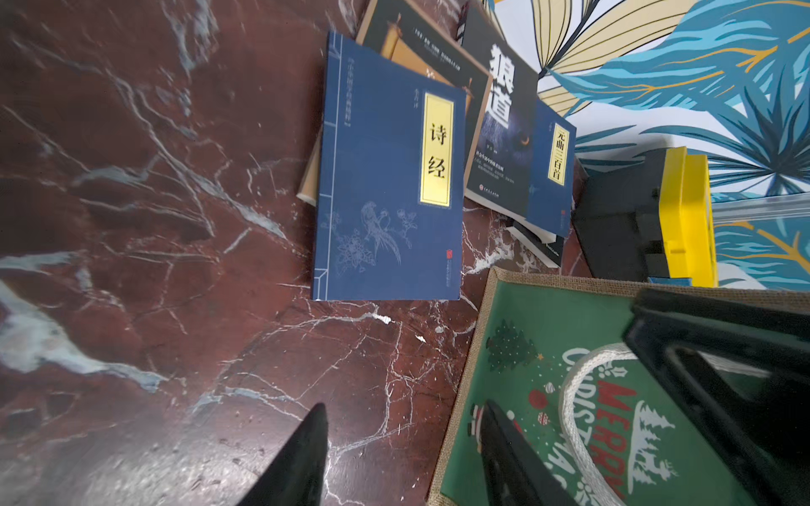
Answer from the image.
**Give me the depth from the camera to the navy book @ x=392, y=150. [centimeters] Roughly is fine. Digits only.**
23

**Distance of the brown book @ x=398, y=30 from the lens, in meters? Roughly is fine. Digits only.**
0.26

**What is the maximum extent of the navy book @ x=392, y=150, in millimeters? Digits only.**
185

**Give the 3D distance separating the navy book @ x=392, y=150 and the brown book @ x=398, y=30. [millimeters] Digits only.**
114

